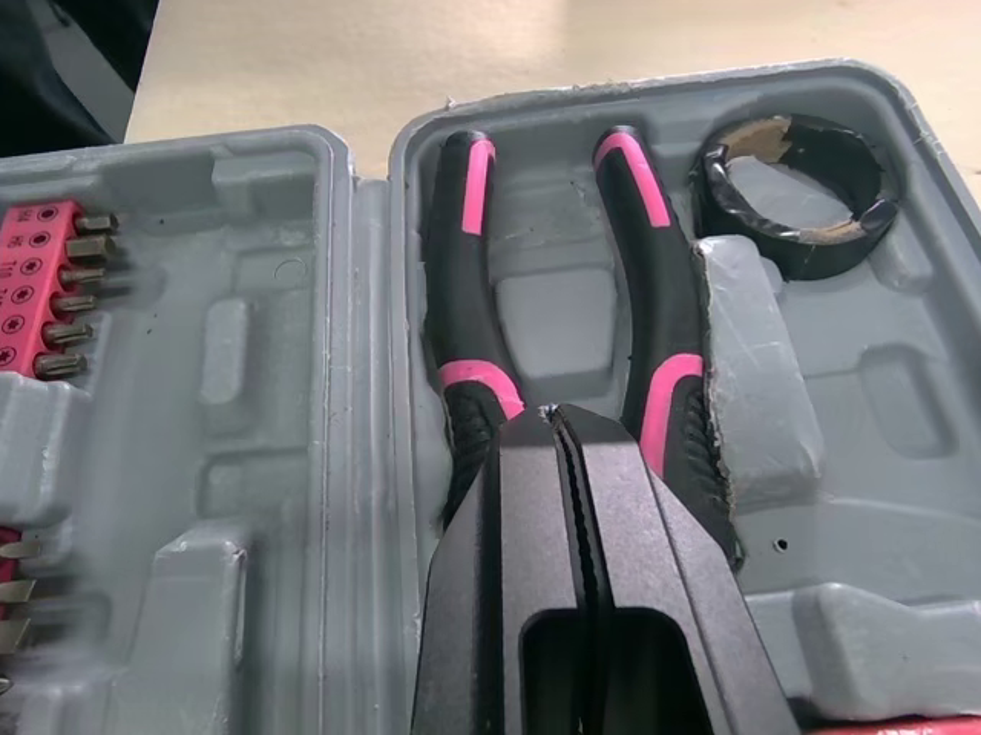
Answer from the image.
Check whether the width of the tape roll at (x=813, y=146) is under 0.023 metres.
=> Nope.
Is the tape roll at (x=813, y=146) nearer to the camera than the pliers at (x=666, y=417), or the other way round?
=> pliers
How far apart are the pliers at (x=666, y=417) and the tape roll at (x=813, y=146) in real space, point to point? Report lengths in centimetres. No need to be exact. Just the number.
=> 9
